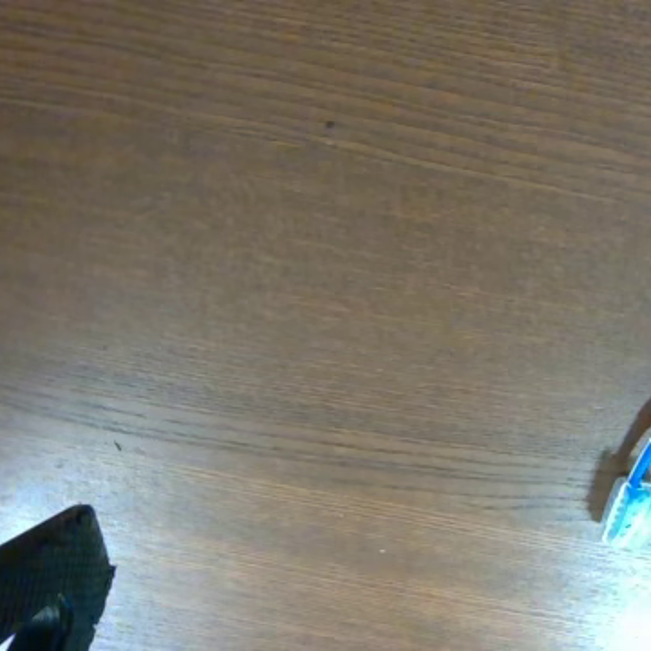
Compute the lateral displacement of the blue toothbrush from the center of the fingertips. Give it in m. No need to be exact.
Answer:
Right by 0.12 m.
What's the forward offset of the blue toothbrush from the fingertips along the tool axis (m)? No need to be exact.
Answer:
0.16 m.
